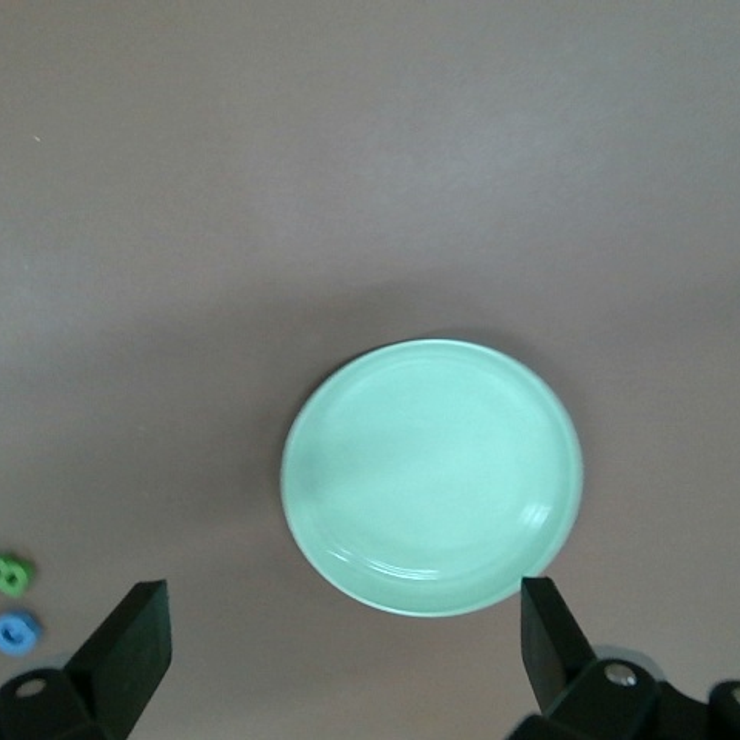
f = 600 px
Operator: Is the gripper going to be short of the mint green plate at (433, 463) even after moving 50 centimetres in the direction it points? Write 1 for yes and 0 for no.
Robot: 0
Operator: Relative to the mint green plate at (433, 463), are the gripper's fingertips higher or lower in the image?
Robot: lower
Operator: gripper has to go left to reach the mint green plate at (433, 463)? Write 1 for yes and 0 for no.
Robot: 0
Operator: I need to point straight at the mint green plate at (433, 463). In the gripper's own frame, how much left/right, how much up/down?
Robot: 4.8 centimetres to the right; 3.3 centimetres down
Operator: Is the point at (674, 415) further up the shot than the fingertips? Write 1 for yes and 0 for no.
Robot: 1
